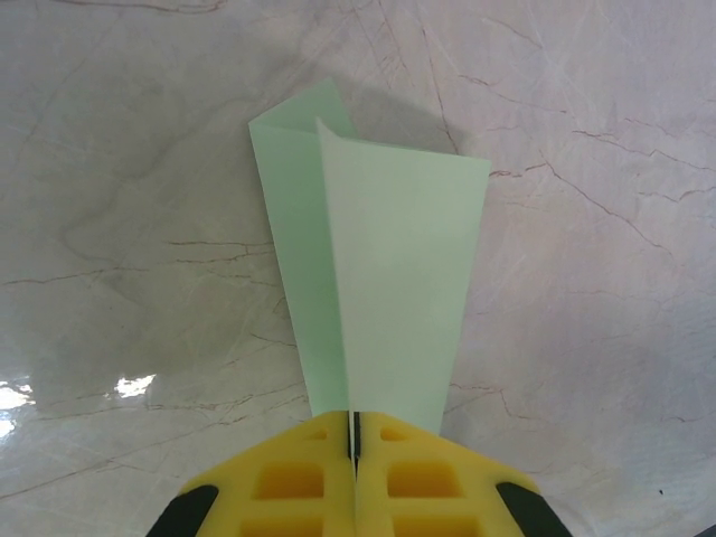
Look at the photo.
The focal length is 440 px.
- pixel (547,354) z distance from camera: 18 centimetres.
- the paper plane seen at (380,281) z distance from camera: 13 centimetres.
- pixel (439,330) z distance from camera: 14 centimetres.
- the worktop seen at (604,224) z distance from camera: 17 centimetres.
- pixel (416,176) z distance from camera: 12 centimetres.
